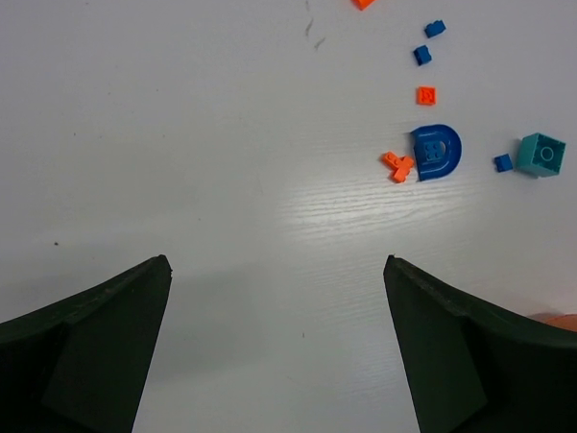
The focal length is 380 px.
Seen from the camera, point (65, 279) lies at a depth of 12 inches.
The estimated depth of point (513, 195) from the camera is 14 inches.
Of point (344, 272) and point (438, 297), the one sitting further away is point (344, 272).
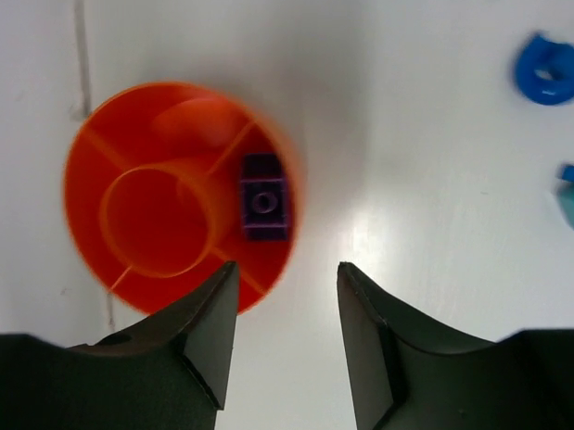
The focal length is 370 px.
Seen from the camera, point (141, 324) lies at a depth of 3 inches.
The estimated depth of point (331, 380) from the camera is 13 inches.
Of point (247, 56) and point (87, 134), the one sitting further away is point (247, 56).
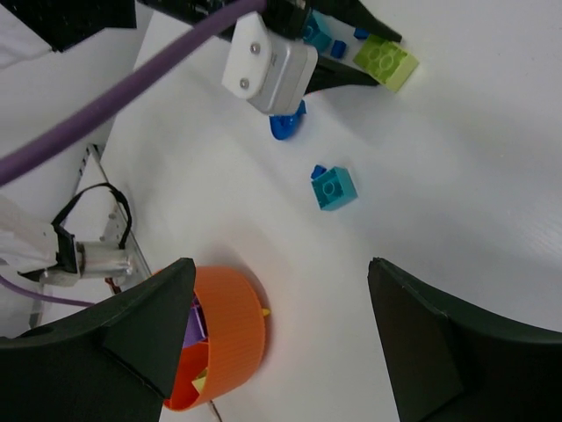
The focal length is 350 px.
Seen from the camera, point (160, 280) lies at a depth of 4 inches.
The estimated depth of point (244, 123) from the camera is 18 inches.
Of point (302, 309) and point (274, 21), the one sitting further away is point (302, 309).
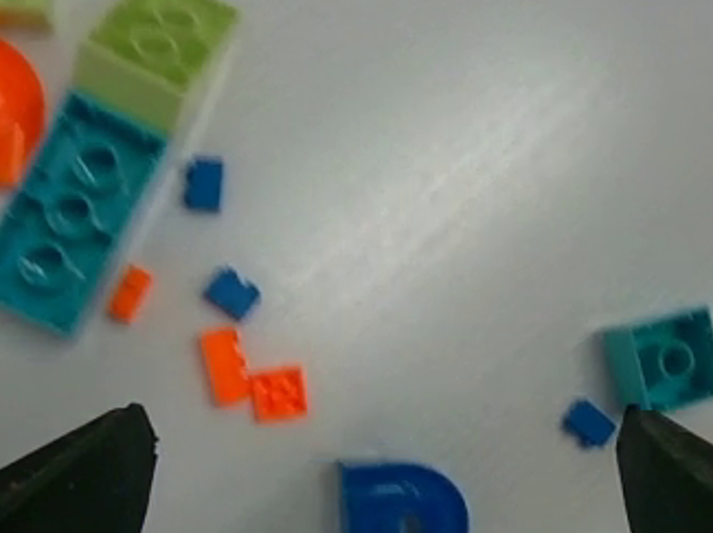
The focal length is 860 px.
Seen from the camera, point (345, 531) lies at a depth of 10 inches.
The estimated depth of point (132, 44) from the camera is 10 inches.
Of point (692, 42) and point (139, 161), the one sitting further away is point (692, 42).
